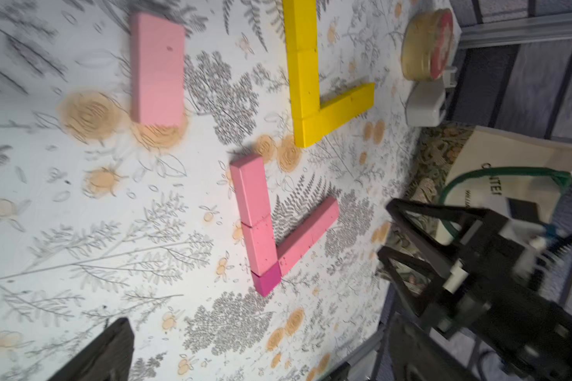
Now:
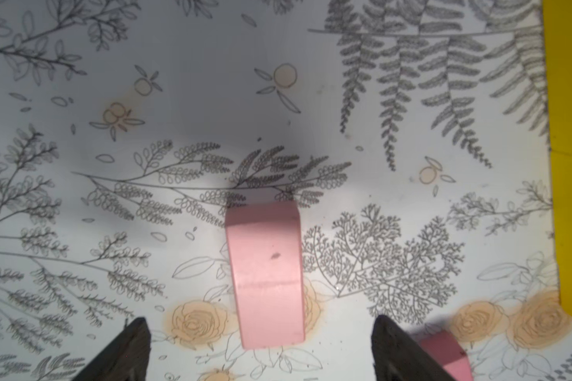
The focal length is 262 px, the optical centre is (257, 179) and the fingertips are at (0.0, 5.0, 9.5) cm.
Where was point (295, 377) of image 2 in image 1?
[167, 182]
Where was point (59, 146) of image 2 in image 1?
out of view
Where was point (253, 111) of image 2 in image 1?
out of view
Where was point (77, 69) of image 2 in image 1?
out of view
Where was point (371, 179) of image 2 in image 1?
[217, 34]
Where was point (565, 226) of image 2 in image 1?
[293, 91]
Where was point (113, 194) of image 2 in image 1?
out of view
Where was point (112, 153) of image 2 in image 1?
out of view
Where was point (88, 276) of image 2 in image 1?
out of view
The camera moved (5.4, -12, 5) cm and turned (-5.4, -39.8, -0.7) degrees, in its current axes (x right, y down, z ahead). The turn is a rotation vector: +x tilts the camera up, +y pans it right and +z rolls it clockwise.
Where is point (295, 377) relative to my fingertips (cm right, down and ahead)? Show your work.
Same point in image 1: (167, 182)
Lens distortion: small
With the camera's turn undone = (167, 182) rotated by (5.4, 39.8, 0.7) degrees = (357, 156)
Parallax in y = 156 - 377 = -221 px
Pixels from centre = 156 - 179 = -23 px
Depth = (focal length * move down - pixels from centre * move ahead) / parallax = (262 * (-12) - (-23) * 5) / (-221) = (-3144 - (-115)) / (-221) = -3029 / (-221) = 13.7 cm
Right of the camera ~ 2.0 cm
Down from the camera ~ 9.7 cm
Offset = (right, down, depth) - fingertips = (2.0, 9.7, 13.7) - (0.0, 5.0, 9.5) = (2.0, 4.7, 4.2) cm
Is that point where the fingertips would close? no
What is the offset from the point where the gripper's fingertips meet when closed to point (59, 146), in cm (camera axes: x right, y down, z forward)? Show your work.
Same point in image 1: out of view, so can't triangulate
Depth by eye ~ 10.0 cm
Right of the camera = (x - centre x) * depth / focal length = (59 - 257) * 10.0 / 262 = -7.6 cm
Down from the camera = (y - centre y) * depth / focal length = (146 - 179) * 10.0 / 262 = -1.3 cm
Offset = (right, down, depth) - fingertips = (-7.6, -1.3, 10.0) - (0.0, 5.0, 9.5) = (-7.6, -6.3, 0.5) cm
Is that point where the fingertips would close? no
